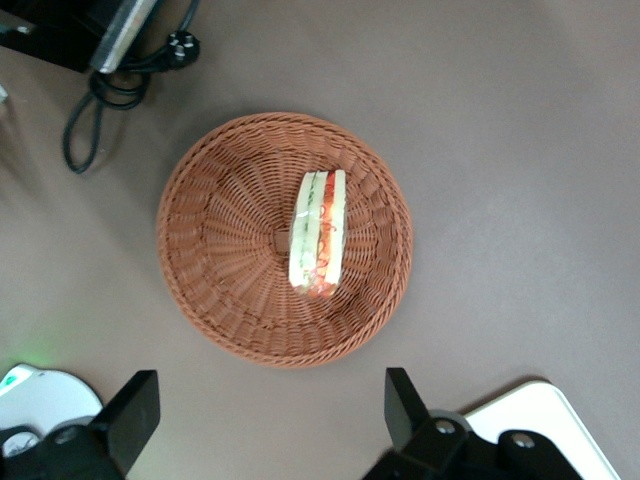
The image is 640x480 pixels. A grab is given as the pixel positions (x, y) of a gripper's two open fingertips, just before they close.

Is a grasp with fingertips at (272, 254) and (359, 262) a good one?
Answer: Yes

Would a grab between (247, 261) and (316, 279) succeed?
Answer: No

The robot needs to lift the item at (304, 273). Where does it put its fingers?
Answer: [[280, 244], [352, 259]]

